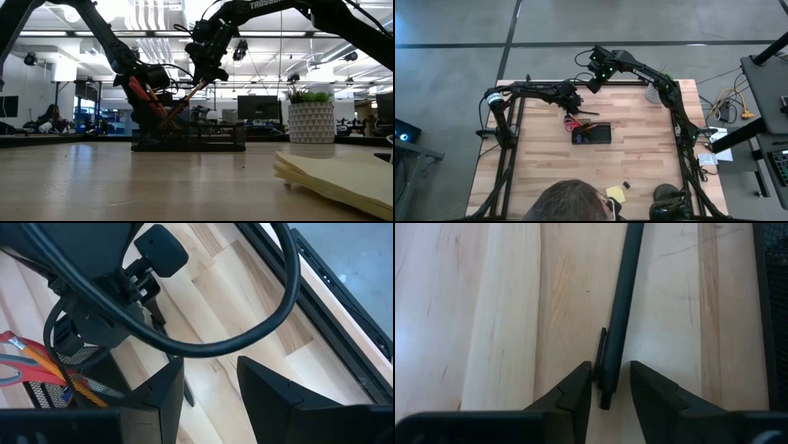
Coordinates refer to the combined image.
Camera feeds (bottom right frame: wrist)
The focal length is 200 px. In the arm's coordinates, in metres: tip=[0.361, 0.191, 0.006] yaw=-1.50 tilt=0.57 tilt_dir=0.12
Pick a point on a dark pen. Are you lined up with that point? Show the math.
Dark pen: at (621, 303)
Going straight down, the gripper lands at: (611, 369)
Offset right in the image: about 0.007 m
Offset up in the image: about 0.036 m
Image right, in the arm's axes = (cos(yaw), sin(yaw)) = (cos(-1.50), sin(-1.50)) = (0.071, -0.997)
Image up, in the arm's axes = (-sin(yaw), cos(yaw)) = (0.997, 0.071)
Move = offset right * image right + offset up * image up = 0.007 * (0.071, -0.997) + 0.036 * (0.997, 0.071) = (0.036, -0.004) m
Goal = tip + move = (0.361, 0.191) + (0.036, -0.004) = (0.397, 0.187) m
Length of the move = sqrt(0.036^2 + (-0.004)^2) = 0.036 m
Lined up (within 0.02 m)? 0.036 >= 0.02, so no
